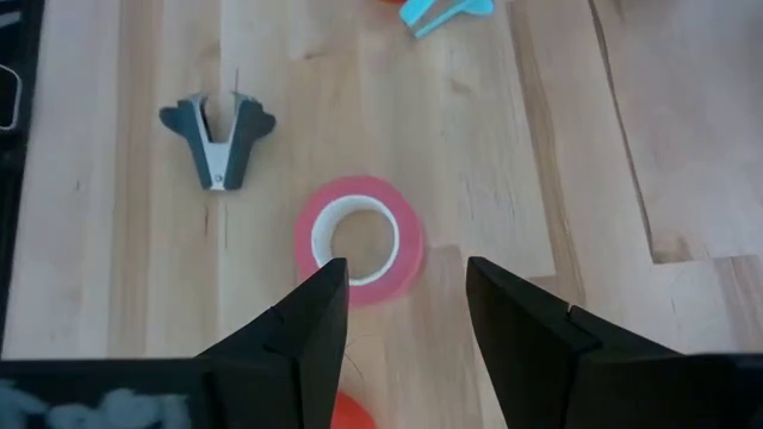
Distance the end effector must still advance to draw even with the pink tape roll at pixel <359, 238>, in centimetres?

9.4 centimetres along the approach axis.

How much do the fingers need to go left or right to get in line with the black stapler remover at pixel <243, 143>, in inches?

Estimate: 3.4 inches left.

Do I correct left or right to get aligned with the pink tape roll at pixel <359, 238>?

Left for the pink tape roll at pixel <359, 238>.

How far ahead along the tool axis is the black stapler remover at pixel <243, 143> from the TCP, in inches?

About 4.7 inches, forward only.

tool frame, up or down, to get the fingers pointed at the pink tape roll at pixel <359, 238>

Go down.

